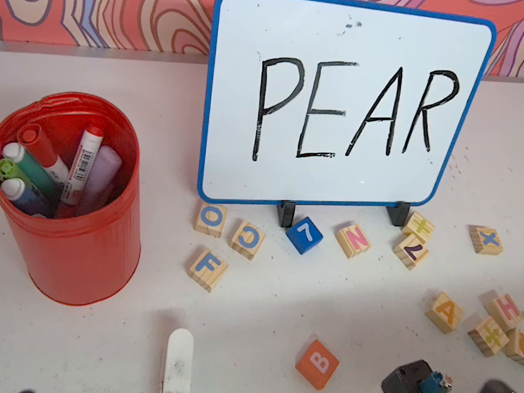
depth of the white cap at x=12, y=186: 0.286 metres.
viewer distance to the whiteboard: 0.421 metres.
object width the whiteboard: 0.206 metres.
